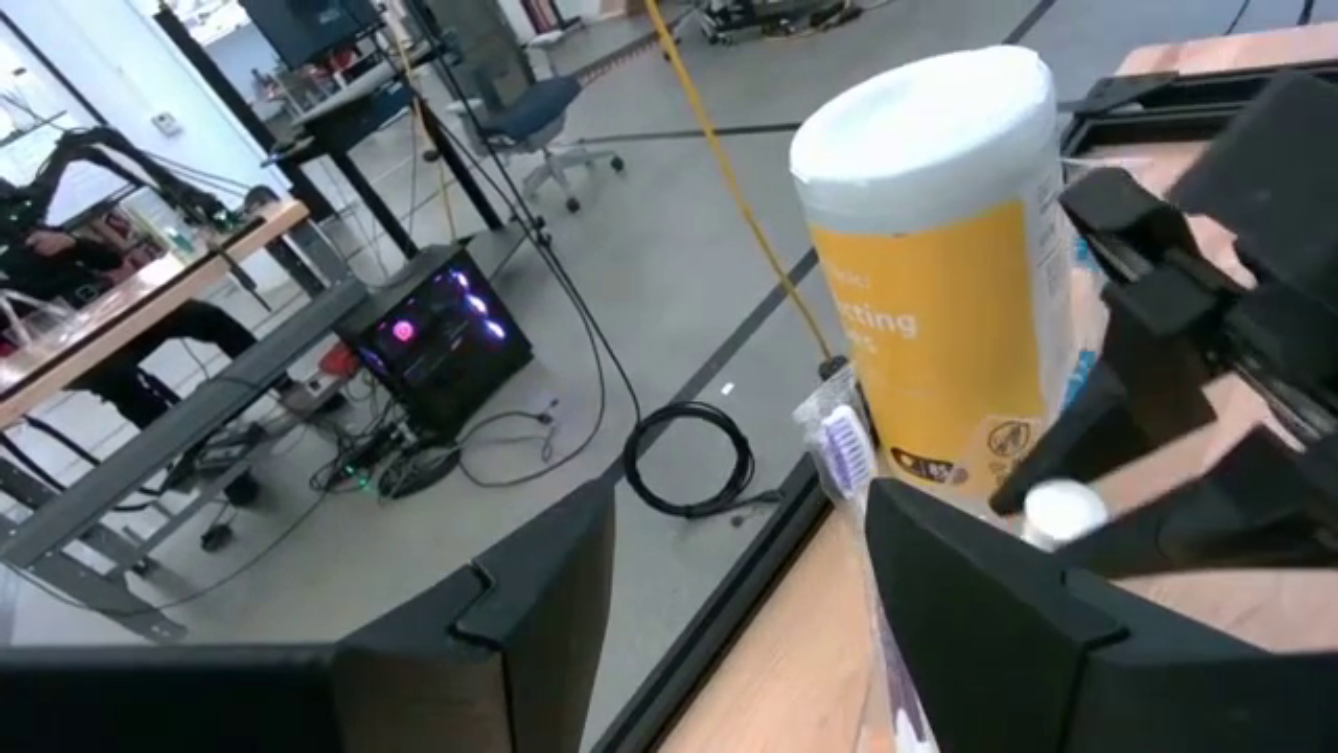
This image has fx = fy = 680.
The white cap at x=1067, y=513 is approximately 1in in width.
